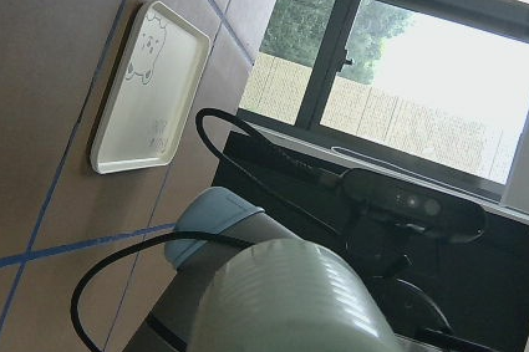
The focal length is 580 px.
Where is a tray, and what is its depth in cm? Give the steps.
Location: (159, 71)
Edges: (127, 169), (178, 15)
Span in the image = √((178 − 127)² + (169 − 15)²) = 162 px
Physical span ≈ 22.4 cm
Depth = focal length × physical span ÷ span in the image = 580 × 22.4 ÷ 162 = 80.2 cm
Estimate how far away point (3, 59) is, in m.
0.466
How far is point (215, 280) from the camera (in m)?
0.179
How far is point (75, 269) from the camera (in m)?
0.748
